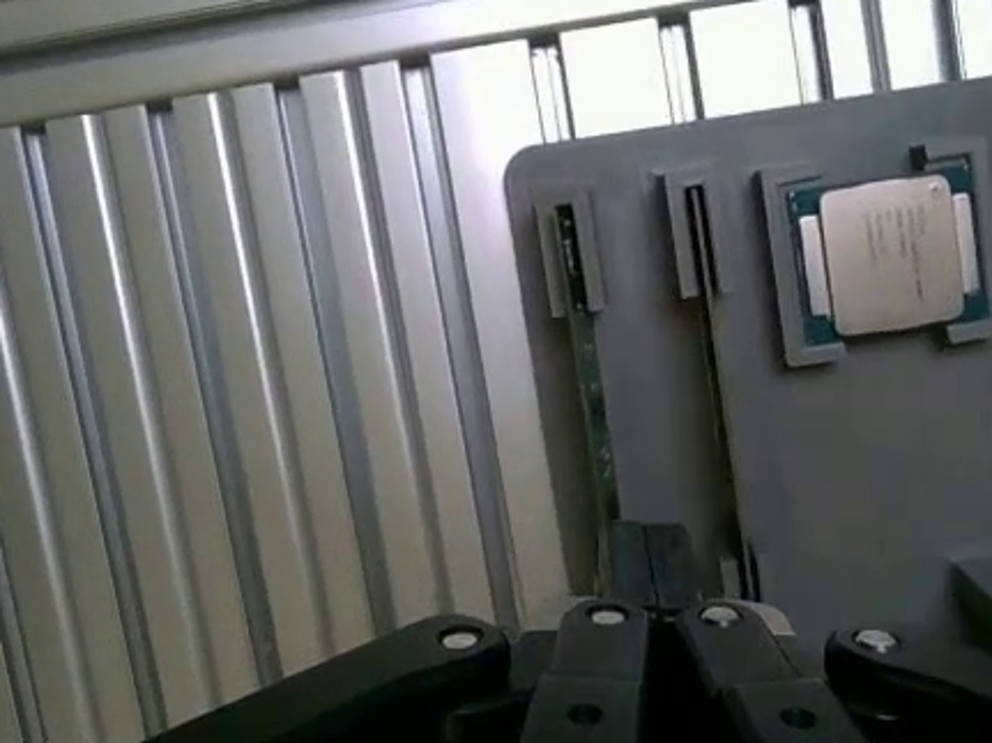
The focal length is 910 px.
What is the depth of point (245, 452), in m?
0.29
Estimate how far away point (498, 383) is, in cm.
28.4
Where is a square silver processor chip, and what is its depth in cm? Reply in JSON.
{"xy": [889, 231], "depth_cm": 25.7}
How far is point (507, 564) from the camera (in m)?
0.29
